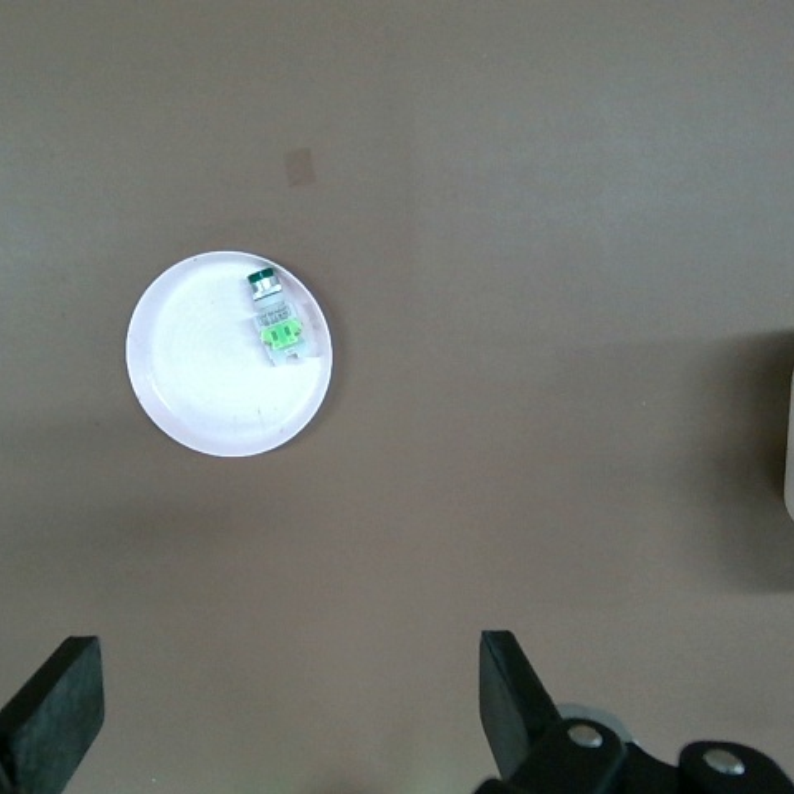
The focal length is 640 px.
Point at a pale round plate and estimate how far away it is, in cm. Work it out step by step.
Pixel: (207, 384)
Opposite edges: (126, 353), (331, 353)
Apparent size = 331 - 126 = 205 px
Actual size ≈ 18.6 cm
Distance = focal length * actual size / apparent size = 640 * 18.6 / 205 = 58.1 cm
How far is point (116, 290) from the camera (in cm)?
58.4
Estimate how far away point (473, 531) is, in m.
0.618
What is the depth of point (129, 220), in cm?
57.3
